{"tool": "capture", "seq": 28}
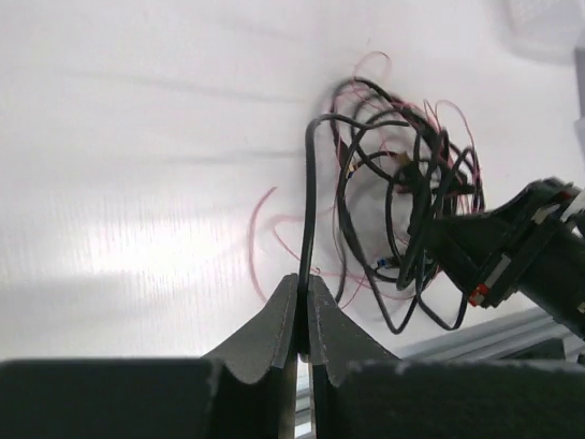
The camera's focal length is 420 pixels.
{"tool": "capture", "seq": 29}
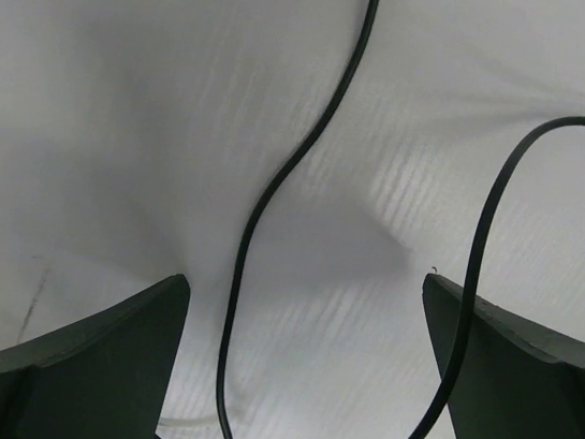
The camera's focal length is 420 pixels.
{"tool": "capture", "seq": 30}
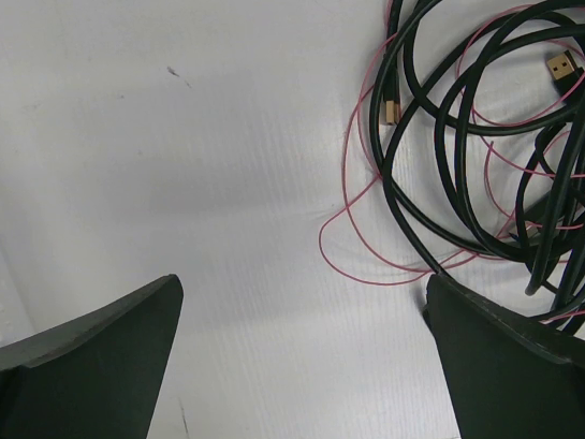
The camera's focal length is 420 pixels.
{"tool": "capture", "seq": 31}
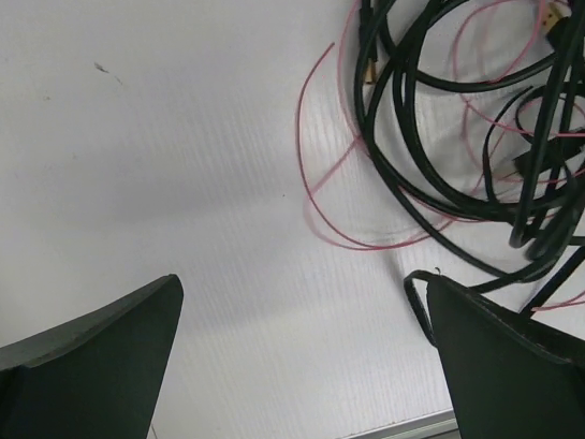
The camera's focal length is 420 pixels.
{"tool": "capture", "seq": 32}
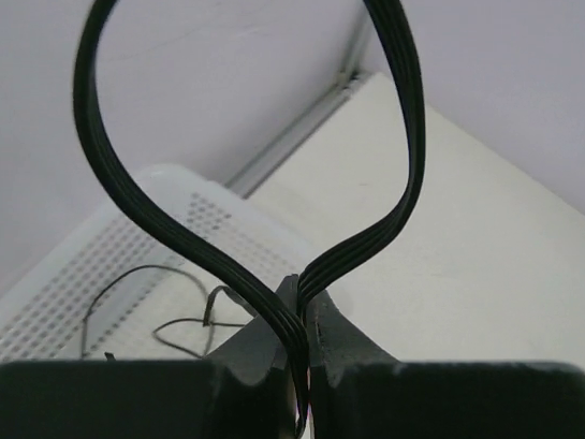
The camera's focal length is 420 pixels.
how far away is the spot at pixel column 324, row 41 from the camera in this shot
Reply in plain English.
It's 60.4 cm away.
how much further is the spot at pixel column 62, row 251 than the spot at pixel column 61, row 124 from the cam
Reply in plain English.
Close to 8.1 cm.
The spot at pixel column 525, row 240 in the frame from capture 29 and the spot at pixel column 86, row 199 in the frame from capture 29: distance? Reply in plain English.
I get 16.5 cm.
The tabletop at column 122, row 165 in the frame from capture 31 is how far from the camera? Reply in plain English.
24.1 cm, roughly.
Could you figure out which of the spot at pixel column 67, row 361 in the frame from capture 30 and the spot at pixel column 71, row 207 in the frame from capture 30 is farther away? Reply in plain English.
The spot at pixel column 71, row 207 in the frame from capture 30.
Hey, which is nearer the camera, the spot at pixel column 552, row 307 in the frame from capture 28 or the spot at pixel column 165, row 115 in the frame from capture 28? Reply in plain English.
I'd say the spot at pixel column 552, row 307 in the frame from capture 28.
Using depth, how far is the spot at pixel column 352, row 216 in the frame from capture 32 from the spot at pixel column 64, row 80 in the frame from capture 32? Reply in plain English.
Best guess: 38.7 cm.
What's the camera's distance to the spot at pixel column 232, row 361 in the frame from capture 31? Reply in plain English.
It's 27.1 cm away.
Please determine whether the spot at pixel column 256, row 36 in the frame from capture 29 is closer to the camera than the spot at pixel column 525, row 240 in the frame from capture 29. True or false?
True
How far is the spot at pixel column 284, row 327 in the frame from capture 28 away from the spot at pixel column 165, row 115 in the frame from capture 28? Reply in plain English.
Approximately 28.2 cm.
